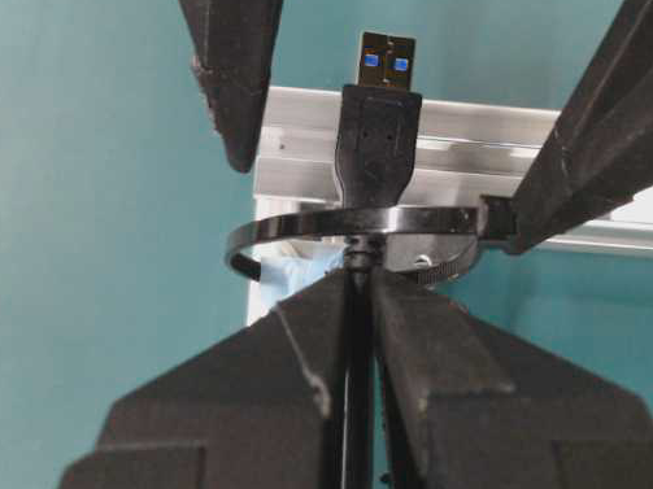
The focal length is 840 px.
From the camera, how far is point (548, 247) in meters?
0.228

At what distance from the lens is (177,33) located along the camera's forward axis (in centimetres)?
24.4

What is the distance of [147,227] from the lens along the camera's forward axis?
0.228 m

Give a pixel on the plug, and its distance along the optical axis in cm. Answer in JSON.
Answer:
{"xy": [379, 123], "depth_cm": 15.7}

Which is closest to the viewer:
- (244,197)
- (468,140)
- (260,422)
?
(260,422)

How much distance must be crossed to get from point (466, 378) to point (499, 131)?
0.131 metres

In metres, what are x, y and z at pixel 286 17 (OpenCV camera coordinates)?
(-0.012, -0.066, 0.247)

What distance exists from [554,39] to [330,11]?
6.6 centimetres

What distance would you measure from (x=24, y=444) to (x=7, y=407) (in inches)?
0.41

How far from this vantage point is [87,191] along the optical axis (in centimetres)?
23.0

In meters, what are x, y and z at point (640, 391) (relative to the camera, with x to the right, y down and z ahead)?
(0.083, 0.039, 0.222)

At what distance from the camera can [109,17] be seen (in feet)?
0.802

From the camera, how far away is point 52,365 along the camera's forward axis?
0.218m

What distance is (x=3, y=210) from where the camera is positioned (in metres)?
0.228

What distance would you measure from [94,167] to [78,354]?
0.168ft

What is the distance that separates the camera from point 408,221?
15.3cm

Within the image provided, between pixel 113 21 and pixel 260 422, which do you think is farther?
pixel 113 21

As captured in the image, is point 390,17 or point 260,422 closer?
point 260,422
